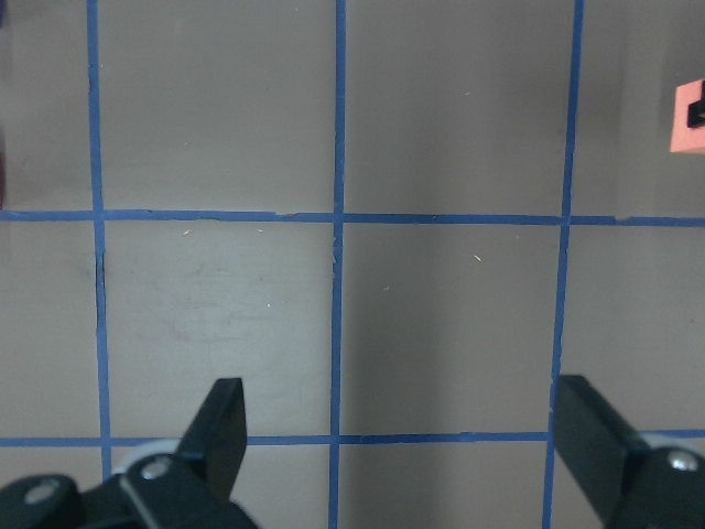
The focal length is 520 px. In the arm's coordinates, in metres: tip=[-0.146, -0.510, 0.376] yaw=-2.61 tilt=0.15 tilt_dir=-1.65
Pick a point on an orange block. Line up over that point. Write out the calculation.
Orange block: pixel (689, 115)
Spot straight below the gripper: (350, 269)
Error right in the image: about 0.274 m
Error up in the image: about 0.132 m
Image right, in the arm's axes = (cos(yaw), sin(yaw)) = (cos(-2.61), sin(-2.61)) = (-0.862, -0.507)
Image up, in the arm's axes = (-sin(yaw), cos(yaw)) = (0.507, -0.862)
Move = error right * image right + error up * image up = 0.274 * (-0.862, -0.507) + 0.132 * (0.507, -0.862) = (-0.169, -0.253) m
Target = tip + move = (-0.146, -0.510) + (-0.169, -0.253) = (-0.315, -0.763) m
Distance to move = sqrt((-0.169)^2 + (-0.253)^2) = 0.304 m
Lined up to begin with (within 0.02 m)? 0.304 >= 0.02, so no
